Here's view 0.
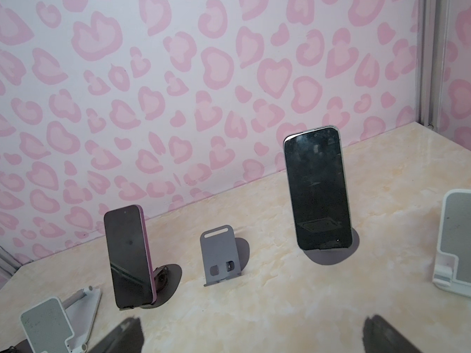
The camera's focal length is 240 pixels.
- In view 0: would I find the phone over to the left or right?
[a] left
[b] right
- b
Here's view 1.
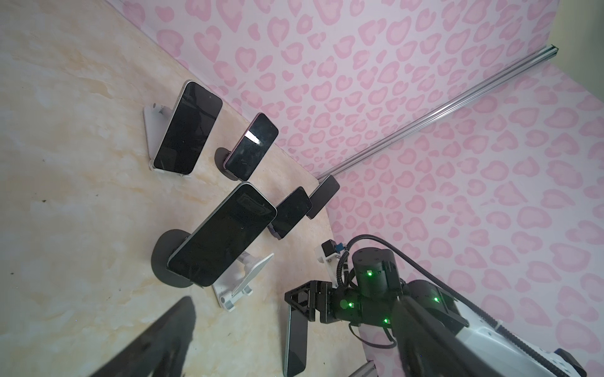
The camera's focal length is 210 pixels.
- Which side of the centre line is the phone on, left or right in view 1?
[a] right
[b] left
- b
